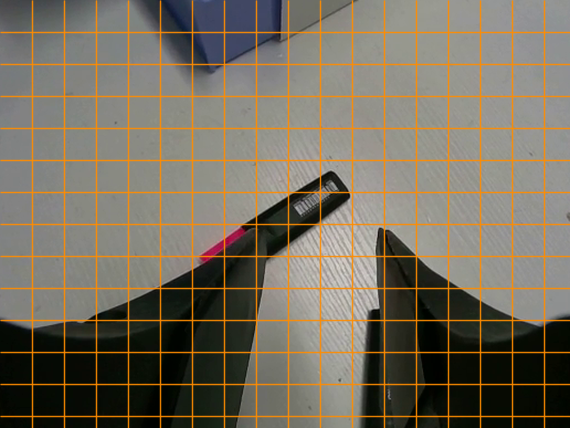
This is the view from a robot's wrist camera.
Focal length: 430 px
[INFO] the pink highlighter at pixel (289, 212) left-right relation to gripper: left
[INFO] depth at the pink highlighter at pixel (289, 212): 0.28 m
